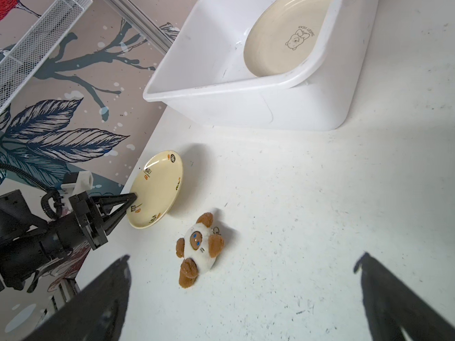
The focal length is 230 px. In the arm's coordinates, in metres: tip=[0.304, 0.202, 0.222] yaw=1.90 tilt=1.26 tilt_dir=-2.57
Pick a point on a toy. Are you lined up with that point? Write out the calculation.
Toy: at (199, 248)
Going straight down, the gripper lands at: (372, 314)
Gap right in the image ≈ -0.211 m
Gap up in the image ≈ 0.086 m
Image right, in the arm's axes = (cos(yaw), sin(yaw)) = (cos(1.90), sin(1.90)) = (-0.323, 0.946)
Image up, in the arm's axes = (-sin(yaw), cos(yaw)) = (-0.946, -0.323)
Move = gap right × image right + gap up × image up = -0.211 × (-0.323, 0.946) + 0.086 × (-0.946, -0.323) = (-0.013, -0.227) m
Target = tip + move = (0.304, 0.202) + (-0.013, -0.227) = (0.291, -0.025) m
Distance to move = √((-0.013)² + (-0.227)²) = 0.227 m
Lined up (within 0.02 m)? 0.227 ≥ 0.02, so no
